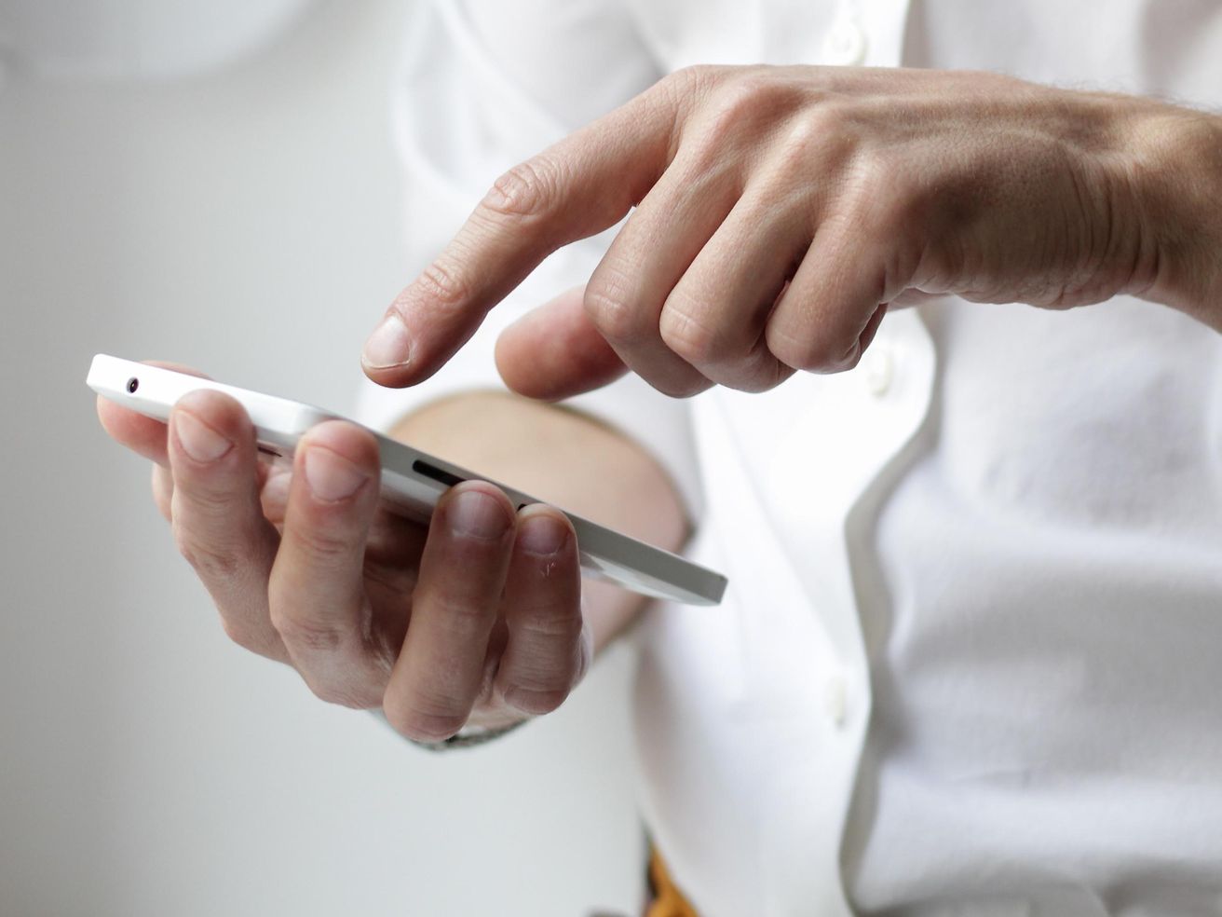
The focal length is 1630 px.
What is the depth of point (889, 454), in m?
0.461
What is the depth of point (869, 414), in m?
0.477
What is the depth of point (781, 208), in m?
0.313
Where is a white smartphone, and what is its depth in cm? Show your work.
Position in the image: (408, 476)
Endpoints: (95, 363), (721, 593)
Size in the image = √((721 − 95)² + (593 − 363)²) = 667 px
Physical size ≈ 13.5 cm
Distance from the camera = focal length × physical size ÷ size in the image = 1630 × 13.5 ÷ 667 = 33.0 cm
